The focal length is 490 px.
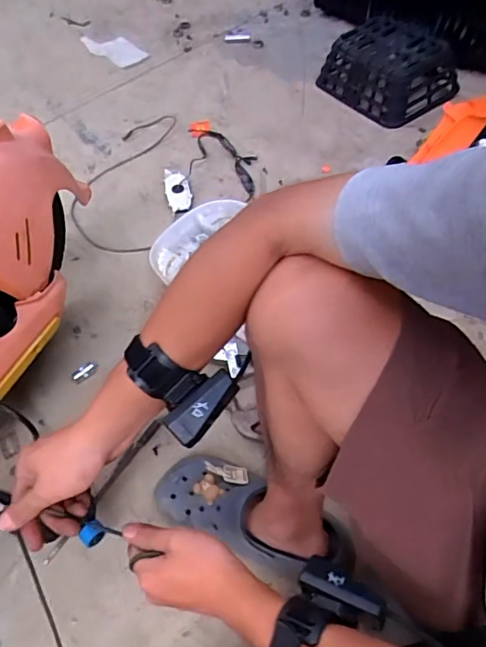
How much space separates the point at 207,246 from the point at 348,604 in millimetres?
304

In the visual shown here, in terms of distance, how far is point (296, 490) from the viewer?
510 millimetres

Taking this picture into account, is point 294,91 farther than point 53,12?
No

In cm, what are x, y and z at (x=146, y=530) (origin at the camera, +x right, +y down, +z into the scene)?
(-8.7, 18.7, 44.2)

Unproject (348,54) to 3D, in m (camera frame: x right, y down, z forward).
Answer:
(0.285, -0.728, 1.321)

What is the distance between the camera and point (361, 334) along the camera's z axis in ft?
1.118

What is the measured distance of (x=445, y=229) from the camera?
0.952 feet

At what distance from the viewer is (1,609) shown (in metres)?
0.631

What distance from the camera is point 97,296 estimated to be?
0.952 meters

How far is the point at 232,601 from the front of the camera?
37.9cm

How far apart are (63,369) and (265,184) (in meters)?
0.630

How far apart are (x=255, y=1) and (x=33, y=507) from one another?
6.726ft

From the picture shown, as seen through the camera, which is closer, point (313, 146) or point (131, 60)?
point (313, 146)

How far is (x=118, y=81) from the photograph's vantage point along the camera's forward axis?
1482 mm

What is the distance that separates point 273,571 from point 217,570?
0.262 meters

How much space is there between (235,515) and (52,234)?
43.9cm

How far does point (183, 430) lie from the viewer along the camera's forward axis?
0.405 meters

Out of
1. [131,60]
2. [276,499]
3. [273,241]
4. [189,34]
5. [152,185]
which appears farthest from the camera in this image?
[189,34]

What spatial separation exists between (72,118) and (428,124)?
3.129 feet

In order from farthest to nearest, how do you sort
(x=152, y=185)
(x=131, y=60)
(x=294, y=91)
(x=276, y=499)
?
(x=131, y=60) → (x=294, y=91) → (x=152, y=185) → (x=276, y=499)

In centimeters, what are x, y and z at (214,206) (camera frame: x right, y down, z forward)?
(-6.1, -24.5, 102.7)

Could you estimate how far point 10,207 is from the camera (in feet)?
1.944
